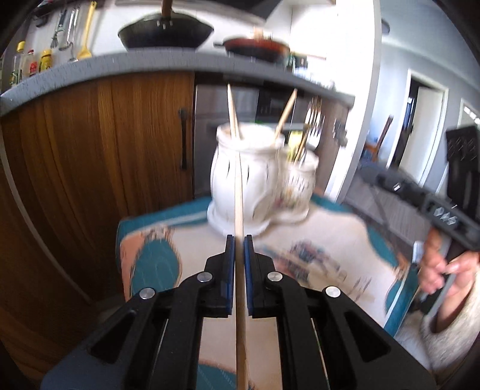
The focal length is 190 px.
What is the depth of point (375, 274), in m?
0.225
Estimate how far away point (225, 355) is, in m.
0.136
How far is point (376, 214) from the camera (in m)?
1.331
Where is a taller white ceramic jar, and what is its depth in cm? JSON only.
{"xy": [259, 152], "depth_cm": 19.9}
